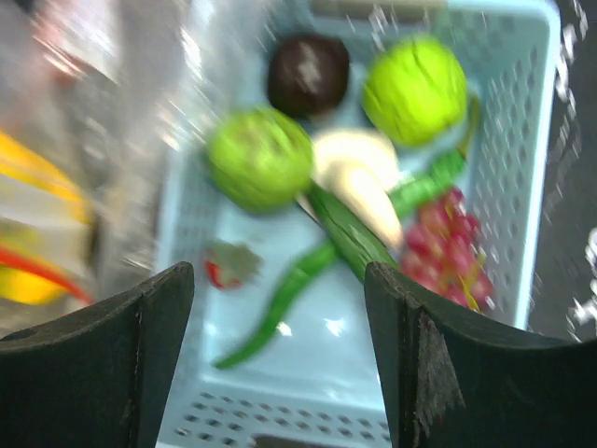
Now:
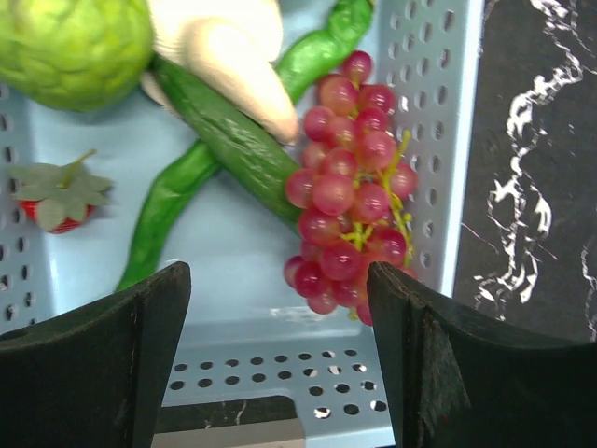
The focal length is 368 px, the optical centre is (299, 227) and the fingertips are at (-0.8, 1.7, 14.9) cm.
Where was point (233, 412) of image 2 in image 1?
out of view
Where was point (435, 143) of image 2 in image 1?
[507, 264]
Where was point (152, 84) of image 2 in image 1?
[303, 199]
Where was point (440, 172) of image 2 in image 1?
[510, 286]
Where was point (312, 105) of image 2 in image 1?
[414, 224]
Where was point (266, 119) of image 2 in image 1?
[379, 231]
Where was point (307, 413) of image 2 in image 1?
out of view
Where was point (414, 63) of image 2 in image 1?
[494, 204]
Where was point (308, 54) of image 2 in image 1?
[414, 189]
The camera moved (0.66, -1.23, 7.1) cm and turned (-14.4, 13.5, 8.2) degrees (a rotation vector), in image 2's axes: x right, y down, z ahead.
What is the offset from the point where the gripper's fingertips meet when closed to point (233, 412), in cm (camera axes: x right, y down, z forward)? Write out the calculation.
Match in image 1: out of view, so can't triangulate
Estimated depth ≈ 18.1 cm
Right of the camera = (x - centre x) × depth / focal length = (233 - 299) × 18.1 / 368 = -3.2 cm
Down from the camera = (y - centre y) × depth / focal length = (412 - 227) × 18.1 / 368 = 9.1 cm
From the fingertips = (right, down, depth) - fingertips = (-3.2, 9.1, 18.1) - (-0.8, 1.7, 14.9) = (-2.4, 7.4, 3.2) cm
Between the fingers? no
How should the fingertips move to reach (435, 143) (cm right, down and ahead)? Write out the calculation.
Match in image 1: (507, 264)
Lens distortion: small
Corrected for the turn = (507, 264) rotated by (14.4, -13.5, -8.2) degrees = (403, 150)
Parallax in x = 403 - 435 = -32 px
Pixels from centre = 403 - 299 = 104 px
Depth = (focal length × move right - pixels from centre × move ahead) / parallax = (368 × 0.66 - 104 × 7.1) / (-32) = (242.88 - 738.4) / (-32) = -495.52 / (-32) = 15.5 cm
Right of the camera = (x - centre x) × depth / focal length = (435 - 299) × 15.5 / 368 = 5.7 cm
Down from the camera = (y - centre y) × depth / focal length = (143 - 227) × 15.5 / 368 = -3.5 cm
From the fingertips = (right, down, depth) - fingertips = (5.7, -3.5, 15.5) - (-0.8, 1.7, 14.9) = (6.5, -5.2, 0.6) cm
Between the fingers? no
